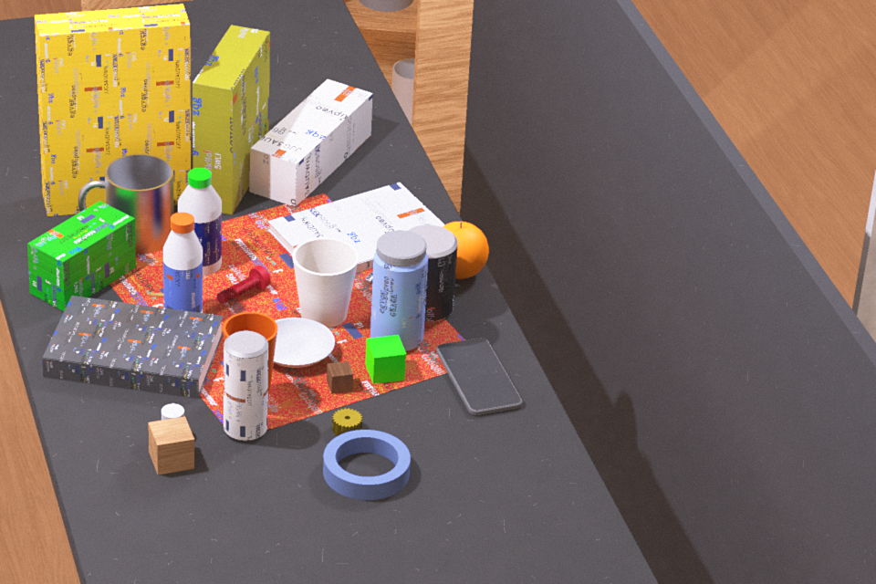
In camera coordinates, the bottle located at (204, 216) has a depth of 3.45m.
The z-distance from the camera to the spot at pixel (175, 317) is 3.38m.
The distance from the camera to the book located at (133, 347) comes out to 3.32m.
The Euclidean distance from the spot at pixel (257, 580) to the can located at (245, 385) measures 0.26m.
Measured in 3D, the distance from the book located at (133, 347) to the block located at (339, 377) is 0.26m.
